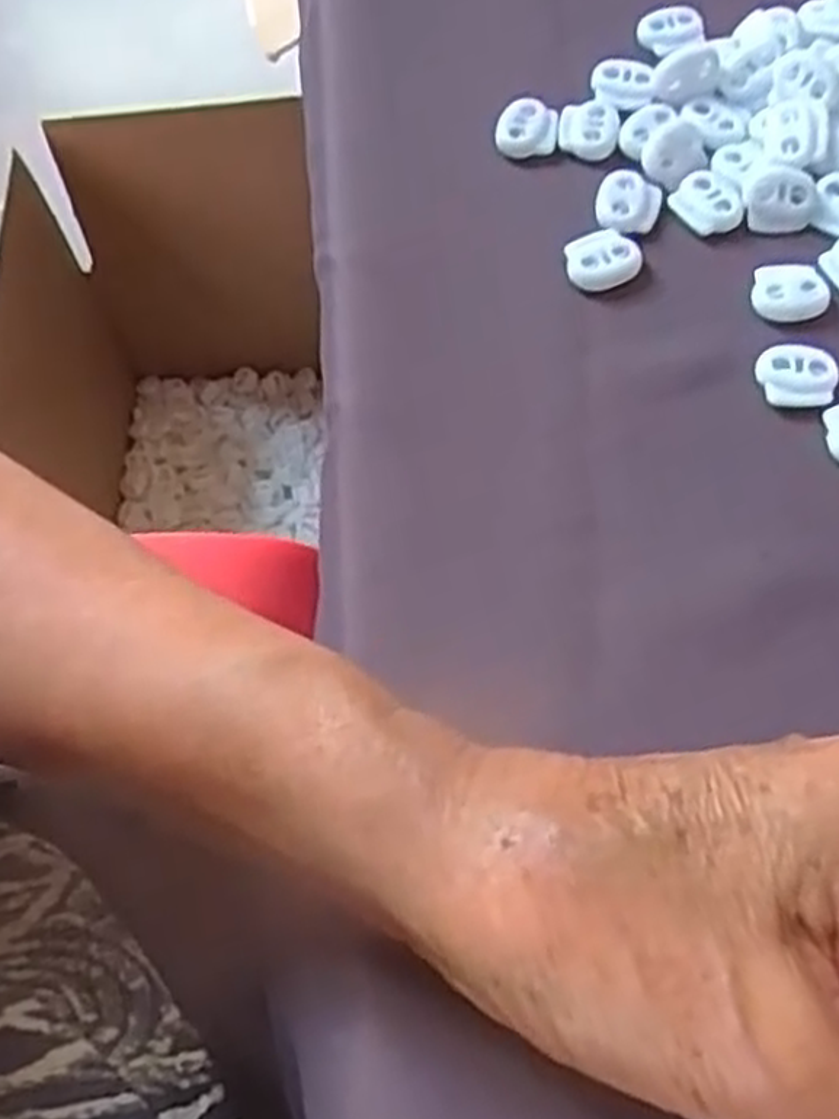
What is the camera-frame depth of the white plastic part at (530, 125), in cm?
34.6
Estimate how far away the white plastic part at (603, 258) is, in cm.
32.1
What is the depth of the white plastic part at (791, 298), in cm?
31.4
